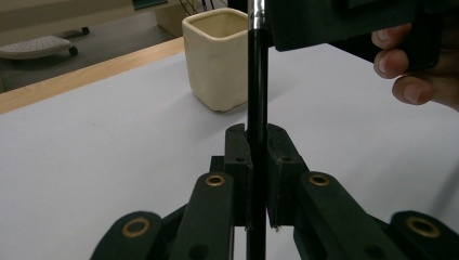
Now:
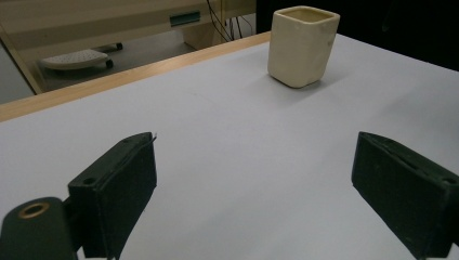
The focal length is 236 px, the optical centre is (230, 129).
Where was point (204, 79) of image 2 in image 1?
[112, 100]
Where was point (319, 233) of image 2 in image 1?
out of view
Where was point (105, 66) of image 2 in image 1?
[69, 54]
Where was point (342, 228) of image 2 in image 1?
out of view
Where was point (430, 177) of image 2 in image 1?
on the gripper
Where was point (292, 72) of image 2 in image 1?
[211, 94]
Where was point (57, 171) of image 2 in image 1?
out of view
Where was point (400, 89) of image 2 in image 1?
[346, 109]
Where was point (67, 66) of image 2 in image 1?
[23, 55]
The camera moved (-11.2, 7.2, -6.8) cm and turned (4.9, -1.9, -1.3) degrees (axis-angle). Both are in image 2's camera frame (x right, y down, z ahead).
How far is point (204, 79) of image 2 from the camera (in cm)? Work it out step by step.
Same point in image 1: (112, 100)
Lens distortion: small
Without the rotation = (112, 100) rotated by (-4.9, 1.9, 1.3) degrees = (123, 118)
Disparity in x = 123 - 204 = -81 px
Pixels from centre = 123 - 230 = -107 px
Depth = (focal length · move right - pixels from centre · move ahead) / disparity = (236 · (-11.2) - (-107) · (-6.8)) / (-81) = (-2643.2 - 727.6) / (-81) = -3370.8 / (-81) = 41.6 cm
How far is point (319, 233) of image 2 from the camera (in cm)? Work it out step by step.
Same point in image 1: out of view, so can't triangulate
Depth ≈ 20.9 cm
